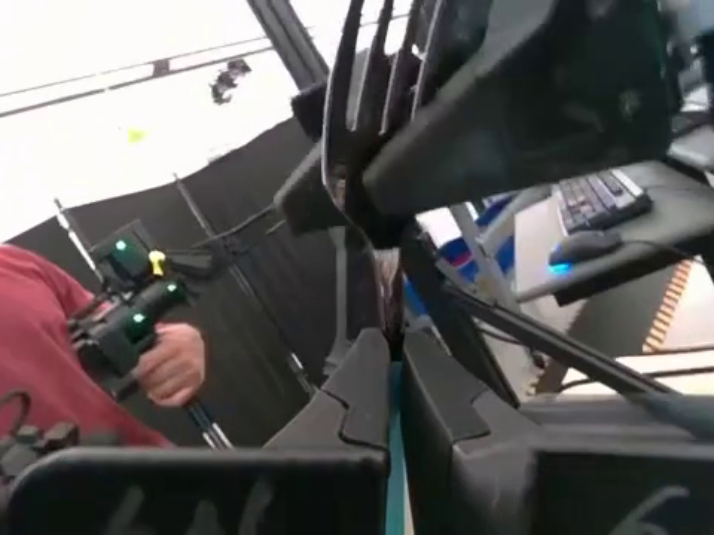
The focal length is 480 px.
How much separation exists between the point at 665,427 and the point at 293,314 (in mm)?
2405

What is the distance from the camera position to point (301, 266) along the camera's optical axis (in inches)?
111.31

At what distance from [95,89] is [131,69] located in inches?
9.69

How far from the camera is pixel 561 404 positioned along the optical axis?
0.552 meters

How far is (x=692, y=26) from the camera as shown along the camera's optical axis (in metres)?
0.109

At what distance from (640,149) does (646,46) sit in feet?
0.071

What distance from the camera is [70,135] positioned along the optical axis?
2552mm

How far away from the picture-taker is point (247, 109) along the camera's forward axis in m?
3.095

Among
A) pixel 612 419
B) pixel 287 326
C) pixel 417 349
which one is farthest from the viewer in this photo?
pixel 287 326

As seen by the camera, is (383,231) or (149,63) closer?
(383,231)

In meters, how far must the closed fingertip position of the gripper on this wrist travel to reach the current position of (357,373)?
0.029

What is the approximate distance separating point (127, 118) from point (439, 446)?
3.103m

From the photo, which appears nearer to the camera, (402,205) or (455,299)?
(402,205)

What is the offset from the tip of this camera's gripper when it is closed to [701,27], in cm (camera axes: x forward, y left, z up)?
(0.1, -7.1, 7.3)

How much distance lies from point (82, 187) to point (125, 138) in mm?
383

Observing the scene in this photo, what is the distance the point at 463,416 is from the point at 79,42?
3261 millimetres

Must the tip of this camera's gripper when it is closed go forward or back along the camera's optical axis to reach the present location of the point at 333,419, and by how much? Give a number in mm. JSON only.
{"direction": "back", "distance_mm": 44}

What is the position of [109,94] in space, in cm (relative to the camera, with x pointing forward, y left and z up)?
(269.7, 142.6, 99.5)

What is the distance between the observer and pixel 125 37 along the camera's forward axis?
2753mm

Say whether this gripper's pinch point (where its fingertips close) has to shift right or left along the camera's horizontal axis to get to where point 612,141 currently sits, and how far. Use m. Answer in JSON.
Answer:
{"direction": "right", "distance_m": 0.051}

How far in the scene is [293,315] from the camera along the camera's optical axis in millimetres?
2772

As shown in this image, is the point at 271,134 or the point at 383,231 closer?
the point at 383,231

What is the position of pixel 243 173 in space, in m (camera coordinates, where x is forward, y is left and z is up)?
(2.800, 0.671, 0.553)

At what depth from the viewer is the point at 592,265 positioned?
0.870 metres

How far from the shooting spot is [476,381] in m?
0.079

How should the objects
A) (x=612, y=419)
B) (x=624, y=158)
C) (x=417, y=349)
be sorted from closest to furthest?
1. (x=417, y=349)
2. (x=624, y=158)
3. (x=612, y=419)

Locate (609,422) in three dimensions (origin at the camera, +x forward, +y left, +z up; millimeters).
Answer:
(516, -267, -165)
